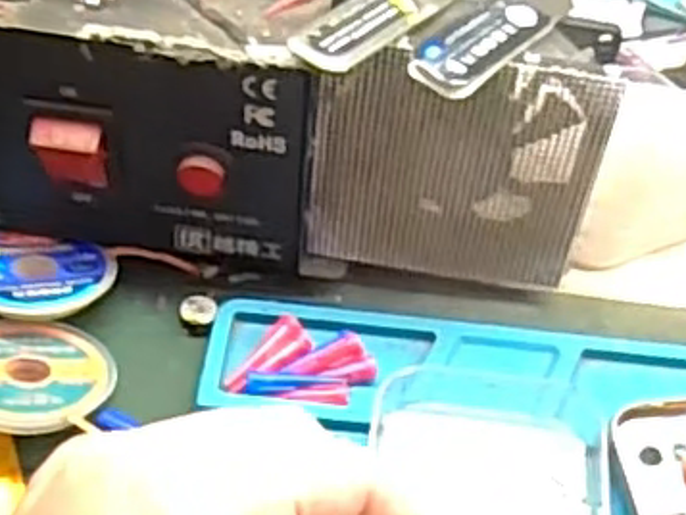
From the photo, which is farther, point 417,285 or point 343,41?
point 417,285

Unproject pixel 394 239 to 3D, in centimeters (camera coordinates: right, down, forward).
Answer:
(1.6, -0.5, 34.3)

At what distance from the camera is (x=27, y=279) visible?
1.078 feet

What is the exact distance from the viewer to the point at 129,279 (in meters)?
0.34

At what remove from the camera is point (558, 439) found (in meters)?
0.31

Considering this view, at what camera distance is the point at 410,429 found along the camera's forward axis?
1.004ft

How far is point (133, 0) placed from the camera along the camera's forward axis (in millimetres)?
300

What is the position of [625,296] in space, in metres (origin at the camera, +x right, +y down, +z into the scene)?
(0.091, 0.013, 0.357)

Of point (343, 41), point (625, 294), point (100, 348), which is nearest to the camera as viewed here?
point (343, 41)

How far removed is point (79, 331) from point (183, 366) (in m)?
0.03

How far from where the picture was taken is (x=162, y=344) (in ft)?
1.09

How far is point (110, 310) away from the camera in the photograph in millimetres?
339

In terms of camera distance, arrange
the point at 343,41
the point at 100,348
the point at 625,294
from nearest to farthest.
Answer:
the point at 343,41
the point at 100,348
the point at 625,294

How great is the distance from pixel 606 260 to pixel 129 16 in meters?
0.17

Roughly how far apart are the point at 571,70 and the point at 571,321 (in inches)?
3.57

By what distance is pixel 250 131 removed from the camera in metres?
0.31

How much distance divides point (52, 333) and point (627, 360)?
0.551 feet

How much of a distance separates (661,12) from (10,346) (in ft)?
0.97

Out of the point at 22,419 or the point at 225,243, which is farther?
the point at 225,243

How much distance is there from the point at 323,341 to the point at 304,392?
2.0cm

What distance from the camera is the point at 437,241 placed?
34.2 centimetres

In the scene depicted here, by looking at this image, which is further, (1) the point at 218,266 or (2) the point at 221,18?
(1) the point at 218,266

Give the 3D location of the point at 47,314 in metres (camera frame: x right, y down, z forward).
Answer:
(-0.083, 0.016, 0.323)
